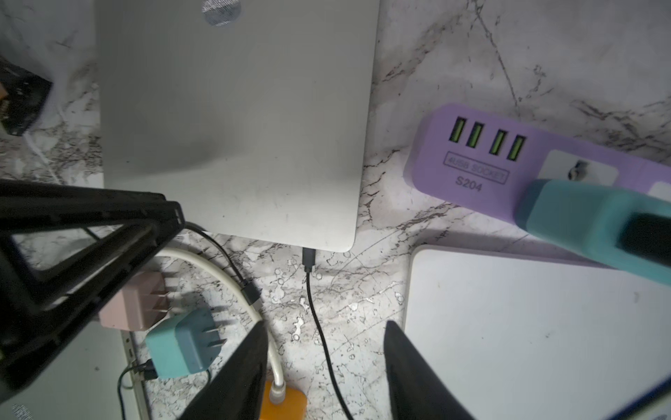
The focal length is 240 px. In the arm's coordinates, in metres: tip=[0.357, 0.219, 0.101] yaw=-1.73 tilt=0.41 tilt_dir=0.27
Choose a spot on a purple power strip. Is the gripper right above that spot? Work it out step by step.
Purple power strip: pixel (457, 172)
Spot straight below the gripper: (349, 262)
Error right in the picture ≈ 0.065 m
Error up in the picture ≈ 0.064 m
Picture right, in the arm's axes = (cos(yaw), sin(yaw)) = (cos(-1.73), sin(-1.73)) = (-0.159, -0.987)
Picture up, in the arm's axes = (-sin(yaw), cos(yaw)) = (0.987, -0.159)
Move = error right × picture right + error up × picture up = 0.065 × (-0.159, -0.987) + 0.064 × (0.987, -0.159) = (0.053, -0.074) m
New position = tip + move = (0.357, 0.219) + (0.053, -0.074) = (0.410, 0.145) m
Distance to move = √(0.053² + (-0.074)²) = 0.091 m
Lined up (within 0.02 m)? 0.091 ≥ 0.02, so no
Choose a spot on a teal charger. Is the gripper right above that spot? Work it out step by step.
Teal charger: pixel (182, 342)
Spot straight below the gripper: (349, 262)
Error right in the picture ≈ -0.131 m
Error up in the picture ≈ -0.063 m
Picture right, in the arm's axes = (cos(yaw), sin(yaw)) = (cos(-1.73), sin(-1.73)) = (-0.159, -0.987)
Picture up, in the arm's axes = (-sin(yaw), cos(yaw)) = (0.987, -0.159)
Move = error right × picture right + error up × picture up = -0.131 × (-0.159, -0.987) + (-0.063) × (0.987, -0.159) = (-0.041, 0.139) m
New position = tip + move = (0.357, 0.219) + (-0.041, 0.139) = (0.316, 0.358) m
Distance to move = √((-0.041)² + 0.139²) = 0.145 m
Lined up (within 0.02 m)? 0.145 ≥ 0.02, so no
